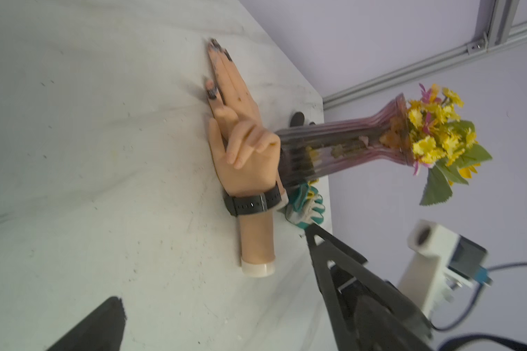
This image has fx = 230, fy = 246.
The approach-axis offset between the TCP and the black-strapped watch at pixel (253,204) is twenty centimetres.
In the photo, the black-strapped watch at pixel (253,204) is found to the right of the gripper.
